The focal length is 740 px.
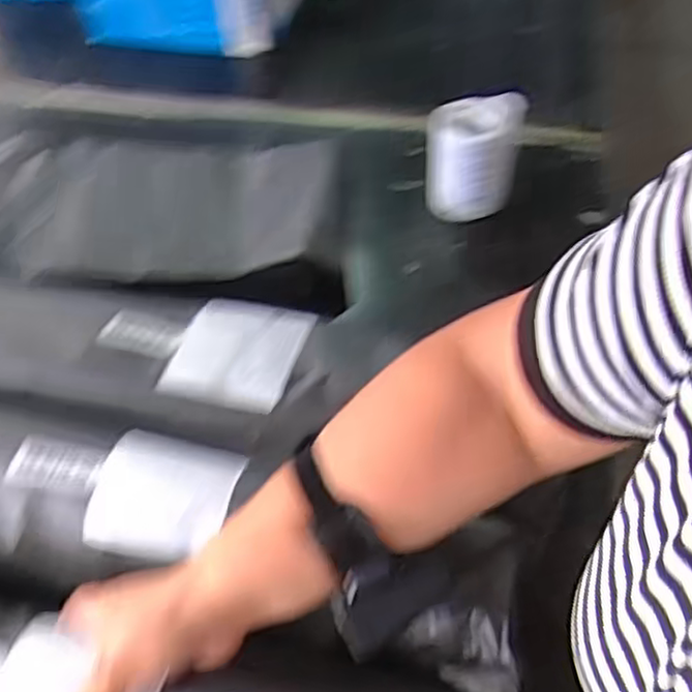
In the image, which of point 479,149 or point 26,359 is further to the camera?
point 479,149

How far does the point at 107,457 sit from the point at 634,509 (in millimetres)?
369

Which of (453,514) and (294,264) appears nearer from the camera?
(453,514)

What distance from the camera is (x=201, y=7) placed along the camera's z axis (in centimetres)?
97.3

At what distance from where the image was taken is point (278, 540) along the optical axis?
0.421 metres

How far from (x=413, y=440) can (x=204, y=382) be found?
24.3 centimetres

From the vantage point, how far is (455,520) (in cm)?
42.9

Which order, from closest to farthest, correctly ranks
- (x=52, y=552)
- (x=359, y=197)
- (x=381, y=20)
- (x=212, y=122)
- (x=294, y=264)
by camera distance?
(x=52, y=552), (x=294, y=264), (x=359, y=197), (x=212, y=122), (x=381, y=20)

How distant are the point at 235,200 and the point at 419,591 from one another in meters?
0.505

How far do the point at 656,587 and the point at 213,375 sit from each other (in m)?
0.393

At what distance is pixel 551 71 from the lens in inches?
42.19

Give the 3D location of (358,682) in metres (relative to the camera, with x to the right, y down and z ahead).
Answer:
(0.008, 0.213, 0.463)

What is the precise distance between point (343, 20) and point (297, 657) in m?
0.925

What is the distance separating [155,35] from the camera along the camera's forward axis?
1.014 metres

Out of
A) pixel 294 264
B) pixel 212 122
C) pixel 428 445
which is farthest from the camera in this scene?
pixel 212 122

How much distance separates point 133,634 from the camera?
0.428 m

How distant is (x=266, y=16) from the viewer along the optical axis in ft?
3.286

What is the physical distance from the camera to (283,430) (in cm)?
58.9

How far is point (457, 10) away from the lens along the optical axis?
1.100 m

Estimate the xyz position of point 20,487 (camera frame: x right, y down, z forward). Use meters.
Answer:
(-0.233, 0.102, 0.535)

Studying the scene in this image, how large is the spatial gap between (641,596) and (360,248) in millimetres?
530

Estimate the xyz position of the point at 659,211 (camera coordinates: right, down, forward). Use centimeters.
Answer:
(13.7, -5.9, 32.3)

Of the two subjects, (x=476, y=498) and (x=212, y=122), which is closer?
(x=476, y=498)
